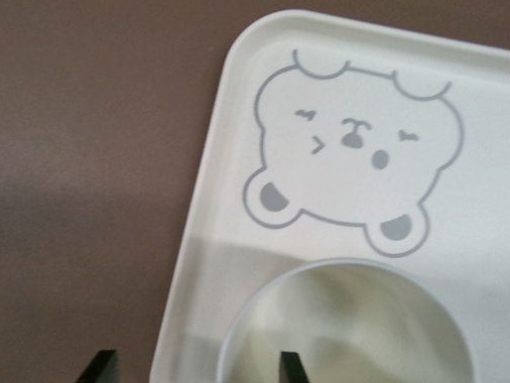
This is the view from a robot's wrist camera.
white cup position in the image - (349,361)
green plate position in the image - No green plate in this image.
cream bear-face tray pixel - (492,118)
